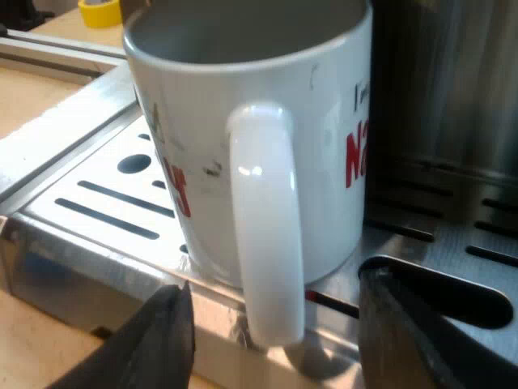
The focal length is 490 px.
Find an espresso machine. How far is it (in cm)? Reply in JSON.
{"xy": [92, 241], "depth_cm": 23.4}
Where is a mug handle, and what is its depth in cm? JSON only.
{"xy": [265, 196], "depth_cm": 12.3}
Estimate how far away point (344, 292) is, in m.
0.197
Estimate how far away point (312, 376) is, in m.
0.179
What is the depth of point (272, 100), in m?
0.141
